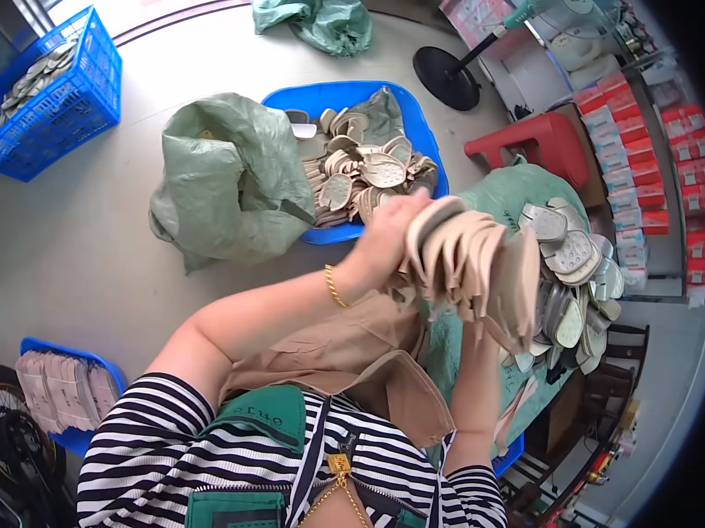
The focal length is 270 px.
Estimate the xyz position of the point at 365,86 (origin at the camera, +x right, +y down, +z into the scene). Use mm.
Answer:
(67, -628, 813)

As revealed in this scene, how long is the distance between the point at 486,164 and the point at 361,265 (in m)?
1.137

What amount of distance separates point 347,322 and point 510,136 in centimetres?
99.8

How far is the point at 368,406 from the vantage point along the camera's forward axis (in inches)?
15.32

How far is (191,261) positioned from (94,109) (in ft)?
2.384

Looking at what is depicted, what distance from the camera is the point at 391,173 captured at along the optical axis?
779mm

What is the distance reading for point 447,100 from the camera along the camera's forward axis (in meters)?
1.072

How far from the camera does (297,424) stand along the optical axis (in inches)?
7.67

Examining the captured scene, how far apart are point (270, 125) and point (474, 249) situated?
566mm

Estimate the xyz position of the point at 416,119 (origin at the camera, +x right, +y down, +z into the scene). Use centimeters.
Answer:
(24.7, -51.6, 86.1)

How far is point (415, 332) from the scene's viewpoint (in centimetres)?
49.6

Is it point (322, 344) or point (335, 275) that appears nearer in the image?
point (335, 275)

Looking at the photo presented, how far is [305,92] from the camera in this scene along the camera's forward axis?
2.514 feet

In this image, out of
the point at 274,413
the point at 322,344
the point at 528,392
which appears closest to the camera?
the point at 274,413

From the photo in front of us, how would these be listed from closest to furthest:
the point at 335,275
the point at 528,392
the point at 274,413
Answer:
the point at 274,413 → the point at 335,275 → the point at 528,392

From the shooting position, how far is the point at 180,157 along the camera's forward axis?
0.298 metres

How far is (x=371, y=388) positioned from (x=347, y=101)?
2.929 feet

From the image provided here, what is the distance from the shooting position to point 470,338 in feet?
1.138

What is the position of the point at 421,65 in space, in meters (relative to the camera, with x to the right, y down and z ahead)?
(0.381, -0.966, 1.042)

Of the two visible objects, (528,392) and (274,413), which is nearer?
(274,413)

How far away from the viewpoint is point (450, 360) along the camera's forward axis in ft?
1.427

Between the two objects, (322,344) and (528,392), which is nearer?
(322,344)

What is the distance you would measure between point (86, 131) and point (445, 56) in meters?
1.717
